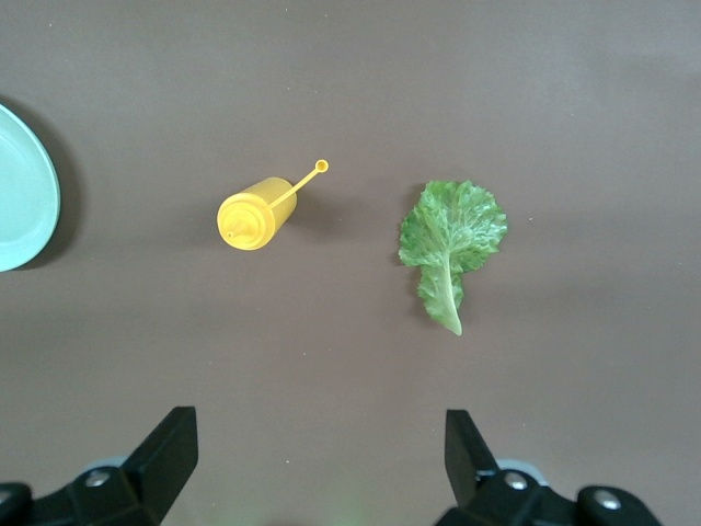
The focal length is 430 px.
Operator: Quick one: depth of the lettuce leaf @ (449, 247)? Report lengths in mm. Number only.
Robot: 468
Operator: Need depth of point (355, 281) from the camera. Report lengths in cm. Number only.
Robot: 50.5
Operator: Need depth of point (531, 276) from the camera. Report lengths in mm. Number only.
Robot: 503
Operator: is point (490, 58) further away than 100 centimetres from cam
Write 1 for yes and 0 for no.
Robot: 0
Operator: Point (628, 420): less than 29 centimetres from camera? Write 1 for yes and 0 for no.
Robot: 0
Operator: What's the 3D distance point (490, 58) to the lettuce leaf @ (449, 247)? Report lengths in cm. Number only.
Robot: 19.9
